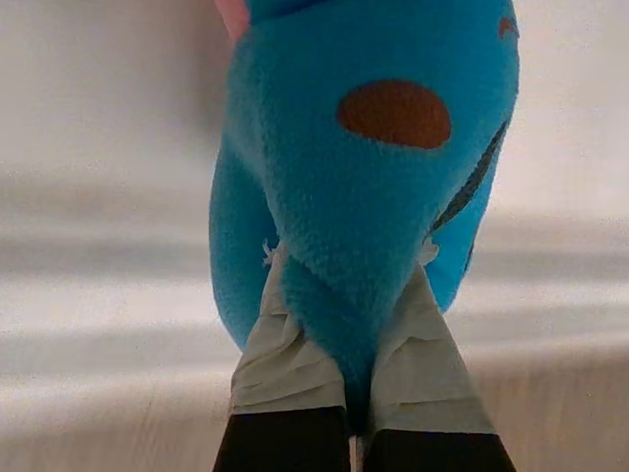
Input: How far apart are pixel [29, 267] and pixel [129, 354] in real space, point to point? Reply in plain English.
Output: About 5.7 centimeters.
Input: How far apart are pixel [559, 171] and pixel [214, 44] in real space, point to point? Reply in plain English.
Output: About 23.7 centimeters.
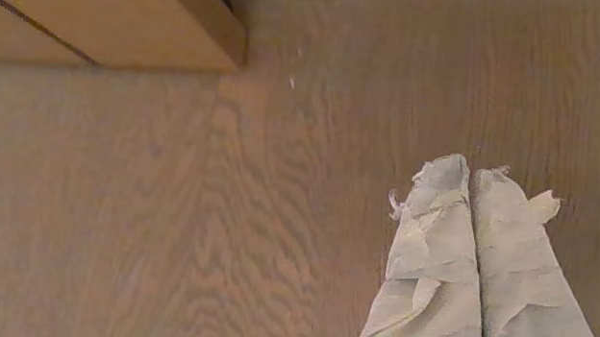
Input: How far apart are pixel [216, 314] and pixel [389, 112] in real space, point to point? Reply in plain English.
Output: About 27.1 centimeters.
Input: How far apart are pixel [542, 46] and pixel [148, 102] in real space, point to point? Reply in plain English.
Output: About 41.9 centimeters.
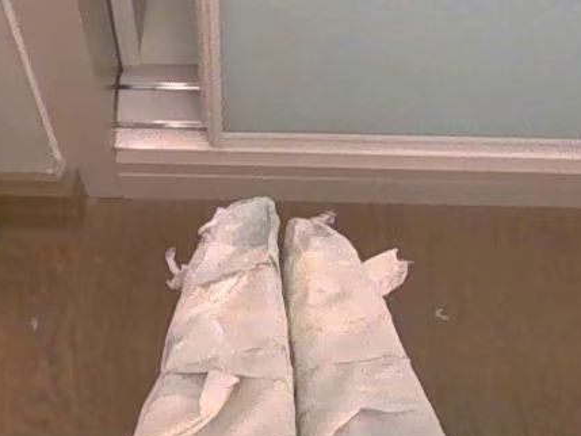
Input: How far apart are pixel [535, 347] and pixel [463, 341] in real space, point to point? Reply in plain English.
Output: About 6.0 centimeters.
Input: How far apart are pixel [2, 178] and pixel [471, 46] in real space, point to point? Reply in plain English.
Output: About 39.6 centimeters.
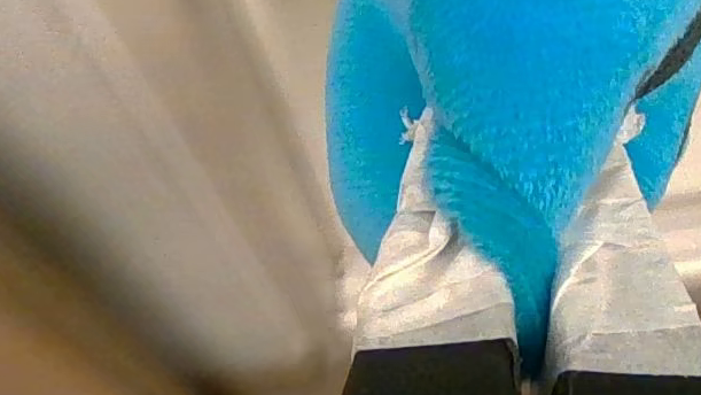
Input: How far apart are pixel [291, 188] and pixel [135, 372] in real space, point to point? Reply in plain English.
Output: About 17.7 centimeters.
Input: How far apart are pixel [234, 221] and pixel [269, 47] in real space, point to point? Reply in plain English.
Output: About 13.7 centimeters.
